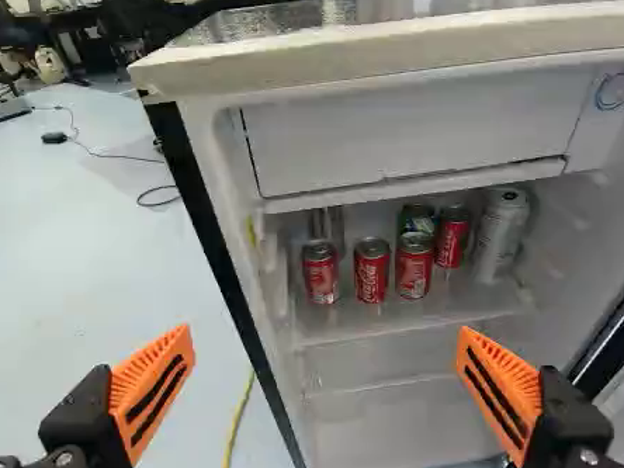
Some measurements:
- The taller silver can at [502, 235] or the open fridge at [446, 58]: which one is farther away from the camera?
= taller silver can
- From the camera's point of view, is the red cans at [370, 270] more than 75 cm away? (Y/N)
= N
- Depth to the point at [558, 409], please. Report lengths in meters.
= 0.109
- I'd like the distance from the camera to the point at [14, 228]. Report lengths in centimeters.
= 172.0
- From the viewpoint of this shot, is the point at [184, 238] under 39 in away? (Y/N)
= N
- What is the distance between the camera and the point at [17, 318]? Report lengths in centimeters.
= 118.4
